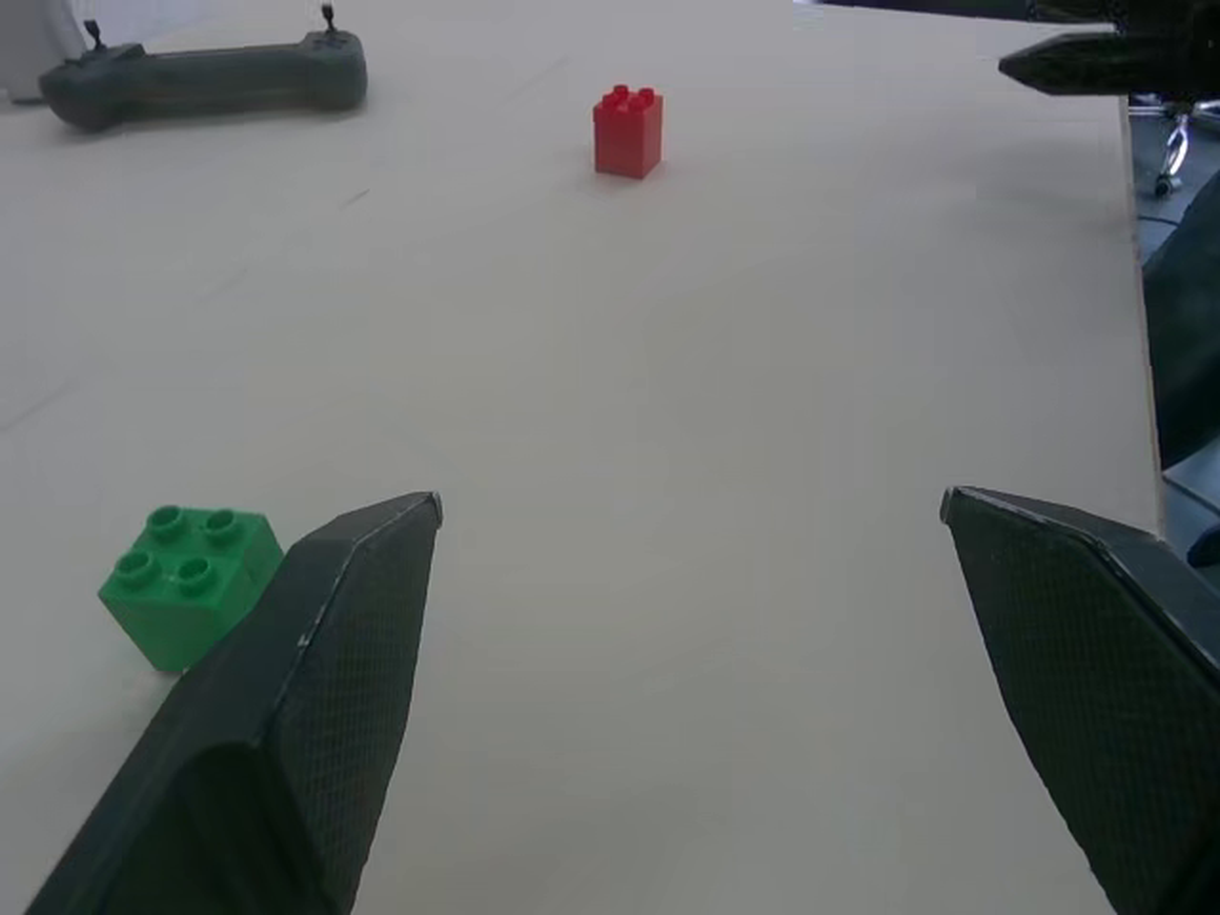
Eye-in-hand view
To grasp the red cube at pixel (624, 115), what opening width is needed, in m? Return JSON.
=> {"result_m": 0.034}
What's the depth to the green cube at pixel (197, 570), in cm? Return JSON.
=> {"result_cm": 18.3}
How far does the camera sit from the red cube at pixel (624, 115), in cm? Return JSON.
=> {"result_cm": 37.4}
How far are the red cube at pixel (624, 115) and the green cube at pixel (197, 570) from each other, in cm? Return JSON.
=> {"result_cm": 29.7}
